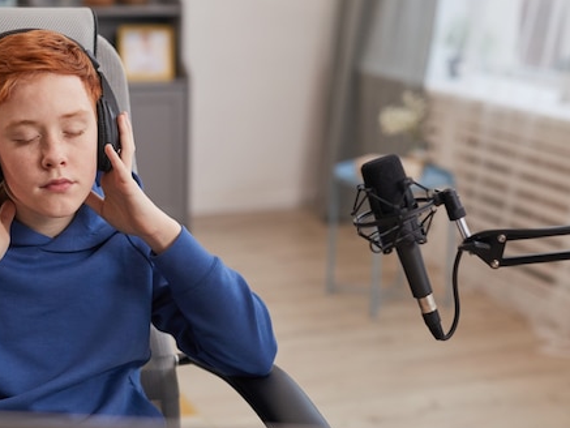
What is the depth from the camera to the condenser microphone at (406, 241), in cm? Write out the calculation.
Edges: (368, 161), (443, 340)
True span parallel to the image plane ≈ 17.7 cm
Span in the image = √((443 − 368)² + (340 − 161)²) = 194 px
Focal length ≈ 1090 px
Depth = focal length × true span / span in the image = 1090 × 17.7 / 194 = 99.4 cm
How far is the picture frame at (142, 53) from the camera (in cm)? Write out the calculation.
Edges: (117, 48), (175, 48)
True span parallel to the image plane ≈ 23.2 cm
Span in the image = 175 − 117 = 58 px
Depth = focal length × true span / span in the image = 1090 × 23.2 / 58 = 436.0 cm
